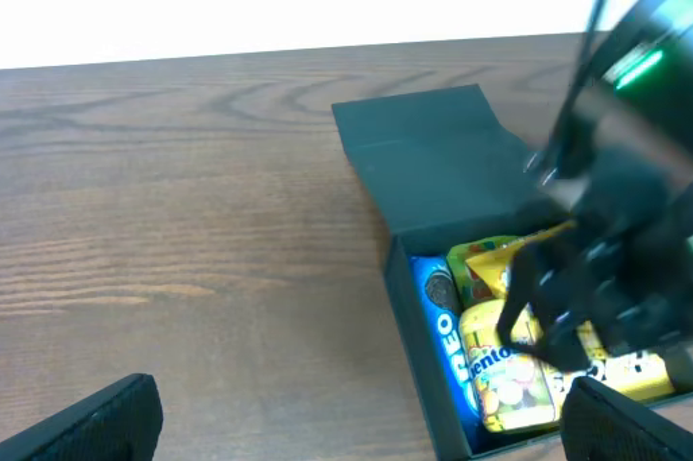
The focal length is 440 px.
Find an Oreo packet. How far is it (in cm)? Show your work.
Position in the image: (433, 281)
Edge pixels: (428, 258), (477, 436)
Span in pixels = √((477 - 428)² + (436 - 258)²) = 185 px
Real span ≈ 15.2 cm
Distance from the camera = focal length · real span / span in pixels = 440 · 15.2 / 185 = 36.2 cm
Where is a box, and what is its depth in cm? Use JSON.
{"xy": [437, 159], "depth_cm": 48.8}
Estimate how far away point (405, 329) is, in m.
0.400
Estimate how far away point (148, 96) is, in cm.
54.2
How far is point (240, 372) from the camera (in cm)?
38.6
